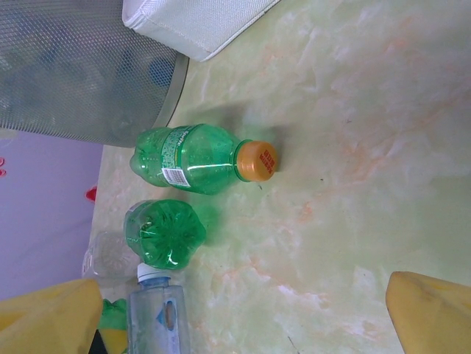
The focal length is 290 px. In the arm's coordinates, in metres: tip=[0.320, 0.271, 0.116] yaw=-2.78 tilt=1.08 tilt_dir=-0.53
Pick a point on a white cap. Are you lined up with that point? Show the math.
White cap: pixel (146, 272)
Spot straight below the gripper: (384, 279)
Offset right in the picture ≈ -0.218 m
Offset up in the picture ≈ 0.008 m
Picture right, in the arm's axes = (cos(yaw), sin(yaw)) = (cos(-2.78), sin(-2.78)) = (-0.935, -0.354)
Picture up, in the arm's axes = (-sin(yaw), cos(yaw)) = (0.354, -0.935)
Move = offset right · picture right + offset up · picture up = -0.218 · (-0.935, -0.354) + 0.008 · (0.354, -0.935) = (0.207, 0.070) m
Target = tip + move = (0.320, 0.271) + (0.207, 0.070) = (0.527, 0.341) m
Distance to move = √(0.207² + 0.070²) = 0.219 m
Lined up (within 0.02 m)? 0.219 ≥ 0.02, so no
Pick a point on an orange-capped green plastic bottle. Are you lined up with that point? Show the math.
Orange-capped green plastic bottle: pixel (202, 158)
Spot straight below the gripper: (384, 279)
Offset right in the picture ≈ -0.101 m
Offset up in the picture ≈ 0.090 m
Picture right, in the arm's axes = (cos(yaw), sin(yaw)) = (cos(-2.78), sin(-2.78)) = (-0.935, -0.354)
Picture up, in the arm's axes = (-sin(yaw), cos(yaw)) = (0.354, -0.935)
Move = offset right · picture right + offset up · picture up = -0.101 · (-0.935, -0.354) + 0.090 · (0.354, -0.935) = (0.126, -0.048) m
Target = tip + move = (0.320, 0.271) + (0.126, -0.048) = (0.446, 0.223) m
Distance to move = √(0.126² + (-0.048)²) = 0.135 m
Lined up (within 0.02 m)? 0.135 ≥ 0.02, so no
